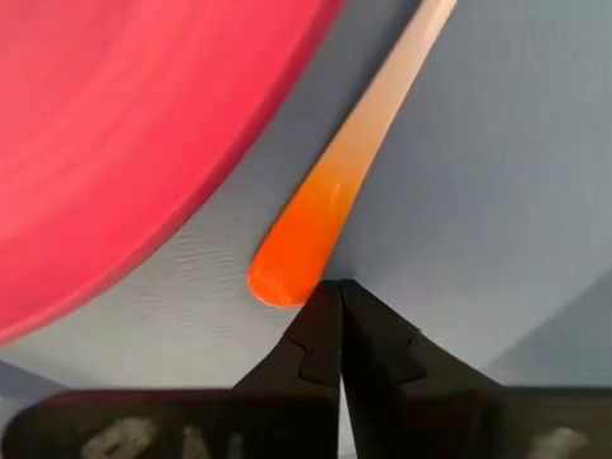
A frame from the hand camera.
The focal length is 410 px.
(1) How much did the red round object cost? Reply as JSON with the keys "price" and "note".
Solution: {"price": null, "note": "The price can't be told from the photo."}
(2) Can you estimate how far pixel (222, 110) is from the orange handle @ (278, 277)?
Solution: Approx. 4.5cm.
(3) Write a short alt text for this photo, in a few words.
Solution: Gripper near an orange-tipped stick and red dish
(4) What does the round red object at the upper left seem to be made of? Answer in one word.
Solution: Plastic
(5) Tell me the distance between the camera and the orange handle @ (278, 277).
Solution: Approx. 11.1cm.
